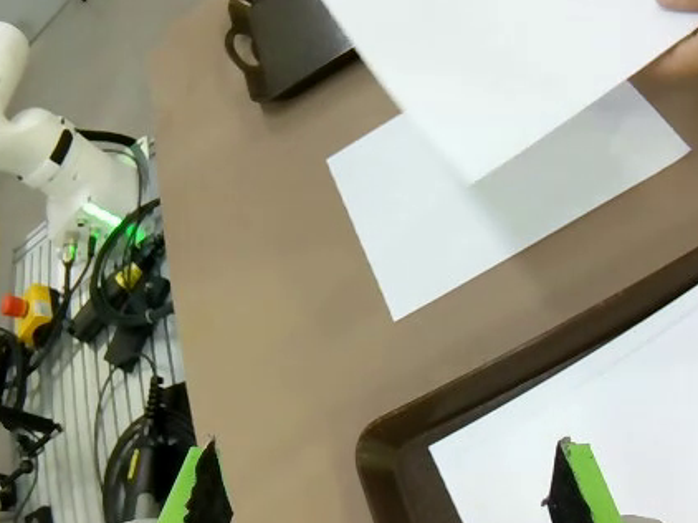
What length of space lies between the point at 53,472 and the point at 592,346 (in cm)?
82.0

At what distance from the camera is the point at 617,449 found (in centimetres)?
37.2

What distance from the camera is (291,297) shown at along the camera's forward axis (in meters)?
0.57

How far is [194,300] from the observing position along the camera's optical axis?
631mm

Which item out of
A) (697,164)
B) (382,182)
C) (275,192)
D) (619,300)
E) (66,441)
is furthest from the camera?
(66,441)

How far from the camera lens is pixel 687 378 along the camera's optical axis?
36.8 cm

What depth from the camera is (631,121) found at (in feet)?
1.58

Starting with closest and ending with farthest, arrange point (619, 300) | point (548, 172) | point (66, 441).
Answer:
point (619, 300) < point (548, 172) < point (66, 441)

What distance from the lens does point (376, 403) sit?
1.582ft

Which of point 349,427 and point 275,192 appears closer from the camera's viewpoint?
point 349,427

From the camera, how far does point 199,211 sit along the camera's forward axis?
691 mm

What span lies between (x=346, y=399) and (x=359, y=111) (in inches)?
12.33

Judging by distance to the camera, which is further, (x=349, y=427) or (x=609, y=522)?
(x=349, y=427)

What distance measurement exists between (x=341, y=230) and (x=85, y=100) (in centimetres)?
294.2

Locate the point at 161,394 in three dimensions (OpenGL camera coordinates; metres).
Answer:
(-0.254, -0.177, -0.766)

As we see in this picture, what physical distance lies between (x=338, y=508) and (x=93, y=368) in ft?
1.89

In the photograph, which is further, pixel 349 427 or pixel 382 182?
pixel 382 182

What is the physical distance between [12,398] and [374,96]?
76.5cm

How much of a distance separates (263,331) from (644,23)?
0.42 metres

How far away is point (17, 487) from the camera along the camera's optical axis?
33.58 inches

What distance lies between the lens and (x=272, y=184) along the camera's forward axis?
651 mm

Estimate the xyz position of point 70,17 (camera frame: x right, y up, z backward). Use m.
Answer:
(-2.068, 1.793, -3.825)

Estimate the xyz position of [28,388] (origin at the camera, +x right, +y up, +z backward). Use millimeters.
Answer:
(-574, -220, -946)
